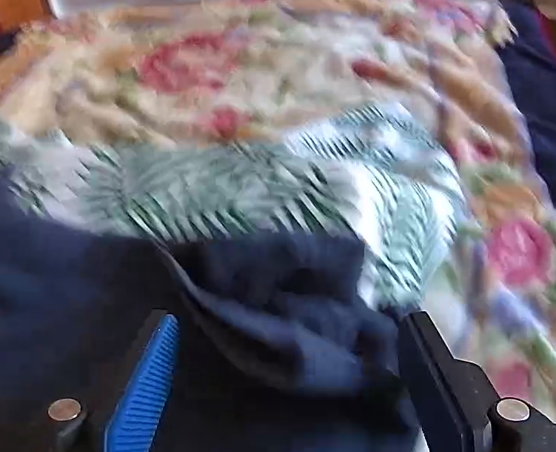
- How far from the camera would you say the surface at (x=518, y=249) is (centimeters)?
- Approximately 53.0 cm
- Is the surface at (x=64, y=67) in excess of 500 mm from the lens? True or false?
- True
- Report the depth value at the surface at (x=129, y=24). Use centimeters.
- Approximately 117.3 cm
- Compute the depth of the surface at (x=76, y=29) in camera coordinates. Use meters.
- Approximately 1.168 m
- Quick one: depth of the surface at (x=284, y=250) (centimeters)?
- Approximately 21.7 cm
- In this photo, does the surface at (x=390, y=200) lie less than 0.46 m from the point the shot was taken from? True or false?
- True
